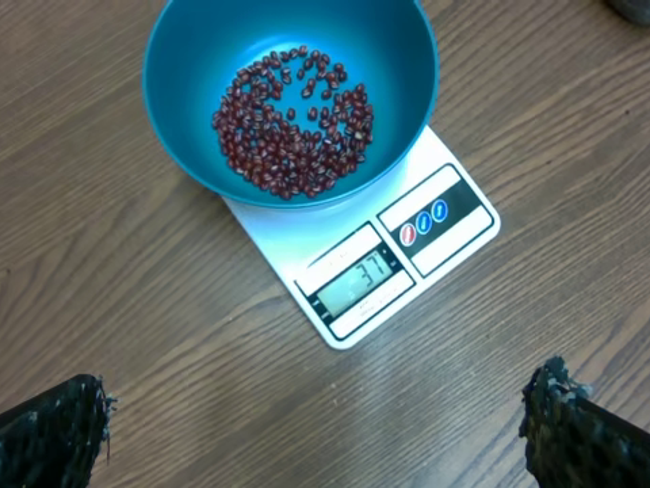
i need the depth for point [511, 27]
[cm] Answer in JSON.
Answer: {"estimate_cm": 36.5}
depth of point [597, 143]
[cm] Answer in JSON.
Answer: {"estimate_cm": 34.3}
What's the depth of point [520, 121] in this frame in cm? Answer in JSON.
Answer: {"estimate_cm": 34.7}
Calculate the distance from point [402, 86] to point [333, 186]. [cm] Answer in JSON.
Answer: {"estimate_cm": 7.8}
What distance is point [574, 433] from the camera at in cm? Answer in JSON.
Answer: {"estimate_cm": 7.9}
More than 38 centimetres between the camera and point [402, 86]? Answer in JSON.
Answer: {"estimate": false}
